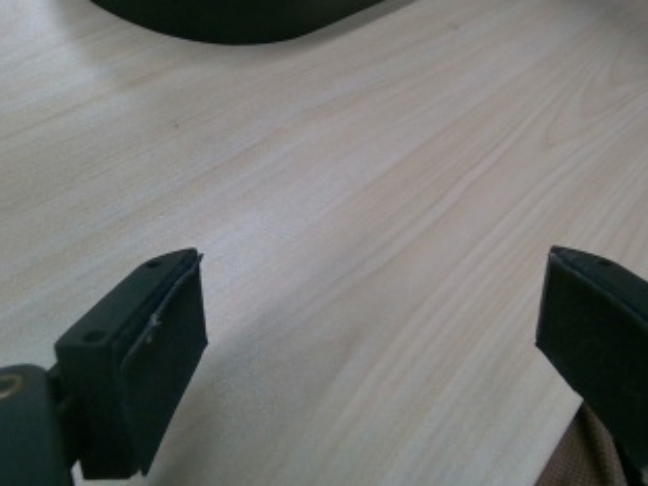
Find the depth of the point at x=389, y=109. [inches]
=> ~7.7 in
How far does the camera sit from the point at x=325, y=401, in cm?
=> ~13.3 cm
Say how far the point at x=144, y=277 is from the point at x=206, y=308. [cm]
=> ~5.6 cm
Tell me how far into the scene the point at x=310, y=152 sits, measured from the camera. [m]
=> ~0.174 m
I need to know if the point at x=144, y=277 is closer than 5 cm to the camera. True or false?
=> false
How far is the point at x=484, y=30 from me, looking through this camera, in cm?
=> ~24.4 cm
